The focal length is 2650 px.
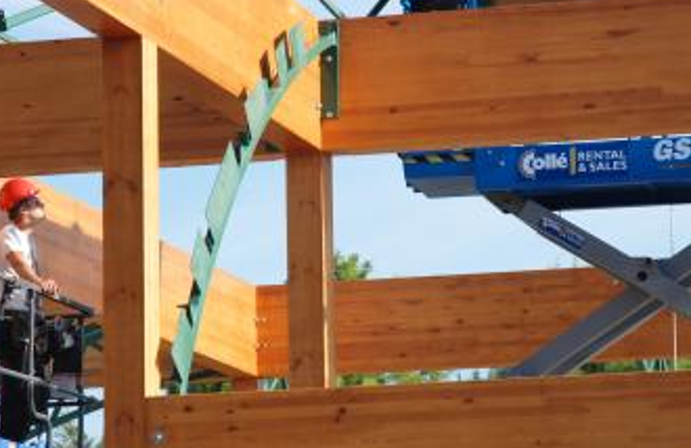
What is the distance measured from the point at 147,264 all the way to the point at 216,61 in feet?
5.10

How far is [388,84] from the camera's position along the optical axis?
1634 cm

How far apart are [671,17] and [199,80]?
316cm

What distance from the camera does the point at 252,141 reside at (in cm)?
1485

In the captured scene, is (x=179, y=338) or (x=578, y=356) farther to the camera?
(x=578, y=356)

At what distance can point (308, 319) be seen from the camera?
53.5ft

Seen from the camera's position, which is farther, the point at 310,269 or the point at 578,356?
the point at 578,356

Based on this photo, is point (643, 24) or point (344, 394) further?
point (643, 24)

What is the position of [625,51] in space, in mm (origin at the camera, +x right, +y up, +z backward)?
(1699, 1050, -16096)

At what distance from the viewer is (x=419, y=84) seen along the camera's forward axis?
1629 centimetres

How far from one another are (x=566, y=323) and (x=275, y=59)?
6.43 m

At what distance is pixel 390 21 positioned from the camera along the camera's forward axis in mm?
16363

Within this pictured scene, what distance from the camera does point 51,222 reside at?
1966 centimetres

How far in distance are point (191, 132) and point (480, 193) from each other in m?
4.14

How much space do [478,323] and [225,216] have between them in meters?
6.93

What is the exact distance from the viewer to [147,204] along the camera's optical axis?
13.7 meters

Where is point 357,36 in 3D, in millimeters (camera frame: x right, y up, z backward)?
(72, 1165, -16458)

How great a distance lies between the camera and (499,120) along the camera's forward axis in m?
16.2

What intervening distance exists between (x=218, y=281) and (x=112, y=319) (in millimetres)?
7081

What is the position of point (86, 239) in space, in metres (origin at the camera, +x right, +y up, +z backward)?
(-1.99, -0.12, -20.37)

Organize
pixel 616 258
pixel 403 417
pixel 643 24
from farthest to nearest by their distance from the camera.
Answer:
pixel 616 258 → pixel 643 24 → pixel 403 417

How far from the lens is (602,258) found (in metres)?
19.6

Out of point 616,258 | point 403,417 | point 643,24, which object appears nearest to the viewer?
point 403,417
